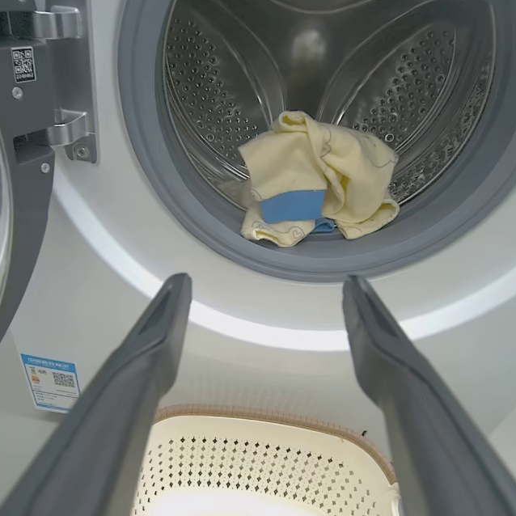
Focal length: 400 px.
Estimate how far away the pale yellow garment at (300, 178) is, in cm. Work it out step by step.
Actual size ≈ 14.6 cm
Edges: (249, 179), (390, 177)
Size in pixels = sqrt((390 - 249)^2 + (179 - 177)^2) = 141 px
Distance = focal length * actual size / size in pixels = 400 * 14.6 / 141 = 41.4 cm
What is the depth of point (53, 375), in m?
0.480
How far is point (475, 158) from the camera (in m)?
0.338
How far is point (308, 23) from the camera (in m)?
0.591
